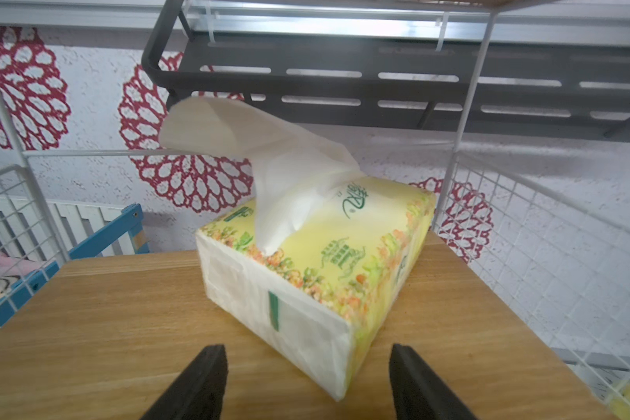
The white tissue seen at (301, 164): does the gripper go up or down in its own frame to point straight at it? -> up
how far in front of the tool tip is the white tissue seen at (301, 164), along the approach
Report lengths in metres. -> 0.072 m
